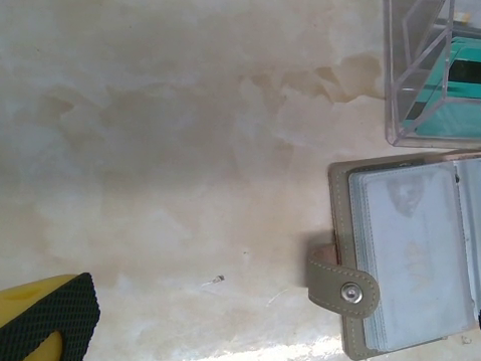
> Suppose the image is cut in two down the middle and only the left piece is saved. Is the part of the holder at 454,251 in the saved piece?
no
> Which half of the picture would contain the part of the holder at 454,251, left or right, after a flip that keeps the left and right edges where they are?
right
